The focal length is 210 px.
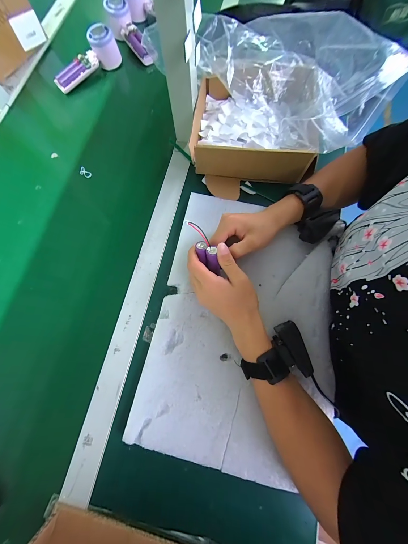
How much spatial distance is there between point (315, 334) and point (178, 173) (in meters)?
0.377

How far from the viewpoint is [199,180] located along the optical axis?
15.66 inches

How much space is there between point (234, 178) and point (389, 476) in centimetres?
47.6

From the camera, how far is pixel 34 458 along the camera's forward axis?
0.342 meters

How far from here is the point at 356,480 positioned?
0.807ft

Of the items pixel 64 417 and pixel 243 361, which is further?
pixel 64 417

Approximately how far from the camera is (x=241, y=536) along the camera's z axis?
0.871 feet

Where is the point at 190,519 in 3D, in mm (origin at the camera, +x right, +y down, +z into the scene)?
(-18, 325, 270)

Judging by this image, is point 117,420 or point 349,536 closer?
point 349,536

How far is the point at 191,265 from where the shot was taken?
11.12 inches

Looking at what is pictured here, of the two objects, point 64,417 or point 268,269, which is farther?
point 64,417

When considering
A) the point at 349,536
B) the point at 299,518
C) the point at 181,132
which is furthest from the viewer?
the point at 181,132

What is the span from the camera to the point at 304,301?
31.9cm

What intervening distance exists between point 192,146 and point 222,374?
1.217 ft

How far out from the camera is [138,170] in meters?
0.601

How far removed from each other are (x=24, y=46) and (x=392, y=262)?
2.754 feet

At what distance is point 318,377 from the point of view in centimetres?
30.0

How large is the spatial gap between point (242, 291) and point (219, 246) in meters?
0.067

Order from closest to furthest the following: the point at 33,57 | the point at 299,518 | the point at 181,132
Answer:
the point at 299,518, the point at 181,132, the point at 33,57

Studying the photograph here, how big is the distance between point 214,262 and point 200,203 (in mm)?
149

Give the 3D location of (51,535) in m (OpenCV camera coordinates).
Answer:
(-0.194, 0.337, 0.264)

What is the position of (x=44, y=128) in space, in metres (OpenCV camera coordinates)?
(-0.435, -0.392, 0.562)

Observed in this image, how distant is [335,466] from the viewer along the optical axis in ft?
0.728
